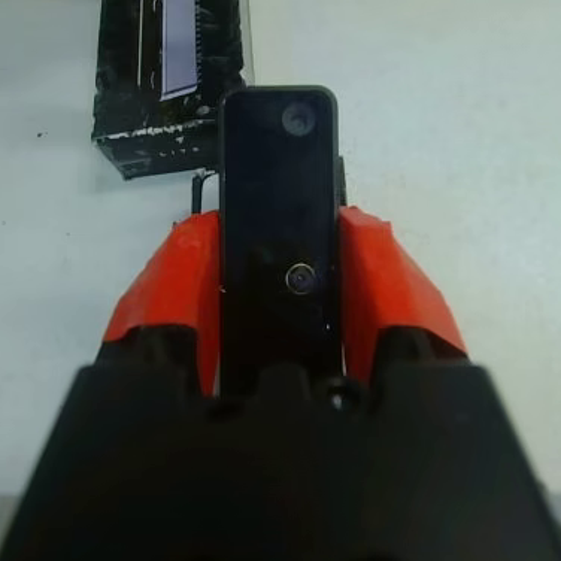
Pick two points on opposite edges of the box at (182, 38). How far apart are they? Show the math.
Actual size: about 5.3 cm
Endpoints: (100, 38), (248, 38)
Apparent size = 248 - 100 = 148 px
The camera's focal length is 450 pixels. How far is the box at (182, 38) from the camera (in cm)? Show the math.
Distance from the camera = focal length * actual size / apparent size = 450 * 5.3 / 148 = 16.1 cm
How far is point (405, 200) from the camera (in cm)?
15.1
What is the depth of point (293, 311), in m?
0.11
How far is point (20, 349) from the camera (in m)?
0.15
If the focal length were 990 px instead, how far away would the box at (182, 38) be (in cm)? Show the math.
Distance from the camera = focal length * actual size / apparent size = 990 * 5.3 / 148 = 35.5 cm
